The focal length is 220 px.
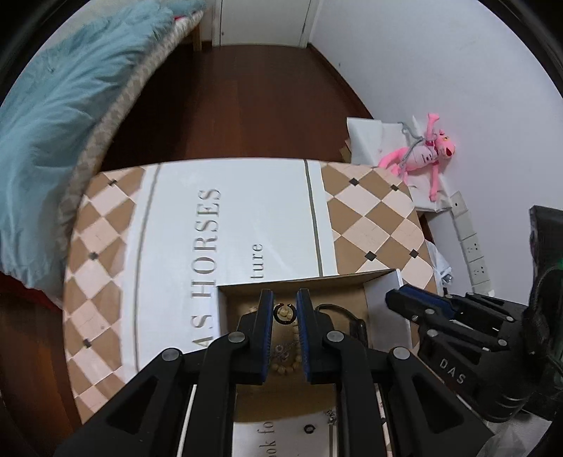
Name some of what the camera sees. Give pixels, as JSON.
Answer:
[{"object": "dark ring", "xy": [283, 314]}, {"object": "cardboard box", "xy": [306, 283]}]

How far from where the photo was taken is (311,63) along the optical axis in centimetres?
138.8

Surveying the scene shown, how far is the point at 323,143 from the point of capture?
3.218ft

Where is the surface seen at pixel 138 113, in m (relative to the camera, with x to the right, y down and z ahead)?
(-0.850, -0.741, 0.897)

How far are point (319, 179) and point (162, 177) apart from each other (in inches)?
9.25

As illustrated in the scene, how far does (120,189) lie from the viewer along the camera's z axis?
0.25m

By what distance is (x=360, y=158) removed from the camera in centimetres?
74.4

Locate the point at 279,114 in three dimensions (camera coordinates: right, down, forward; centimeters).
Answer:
(-1.6, -65.9, 101.4)

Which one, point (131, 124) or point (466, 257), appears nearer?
point (466, 257)

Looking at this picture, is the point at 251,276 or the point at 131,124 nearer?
the point at 251,276

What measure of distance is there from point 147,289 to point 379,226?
12.78 inches

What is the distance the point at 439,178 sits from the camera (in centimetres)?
65.9

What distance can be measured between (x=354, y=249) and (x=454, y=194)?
68.1 centimetres

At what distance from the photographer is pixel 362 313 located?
9.62 inches

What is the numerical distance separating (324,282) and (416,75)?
1.02 meters

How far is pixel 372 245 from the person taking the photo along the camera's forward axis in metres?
0.28

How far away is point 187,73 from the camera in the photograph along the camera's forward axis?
3.629 ft

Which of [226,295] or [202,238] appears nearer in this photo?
[226,295]
